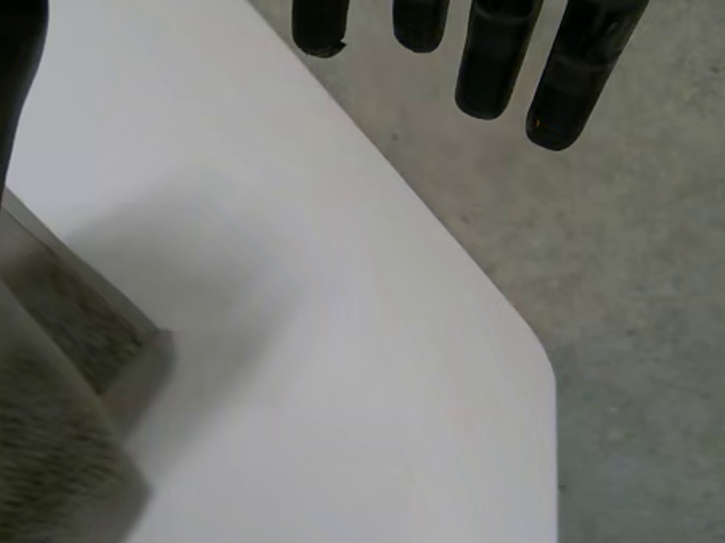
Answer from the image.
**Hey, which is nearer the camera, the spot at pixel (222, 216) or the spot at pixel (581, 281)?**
the spot at pixel (222, 216)

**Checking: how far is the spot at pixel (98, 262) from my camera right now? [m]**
0.257 m

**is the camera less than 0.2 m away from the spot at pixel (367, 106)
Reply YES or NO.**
NO

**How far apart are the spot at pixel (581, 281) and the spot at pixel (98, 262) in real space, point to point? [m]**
0.446 m

